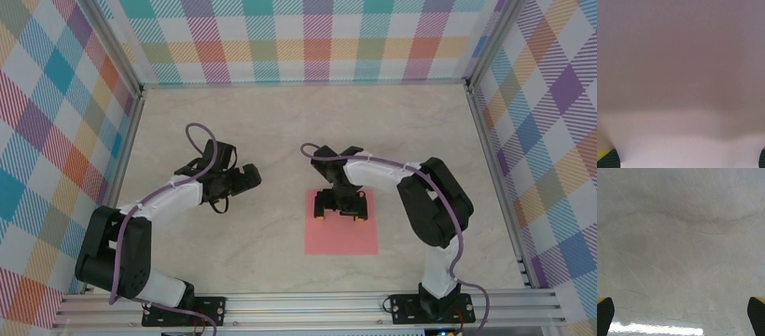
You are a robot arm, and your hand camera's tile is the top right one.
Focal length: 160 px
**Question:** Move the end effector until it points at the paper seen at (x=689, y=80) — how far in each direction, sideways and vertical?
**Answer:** 0.1 centimeters to the left, then 5.0 centimeters up.

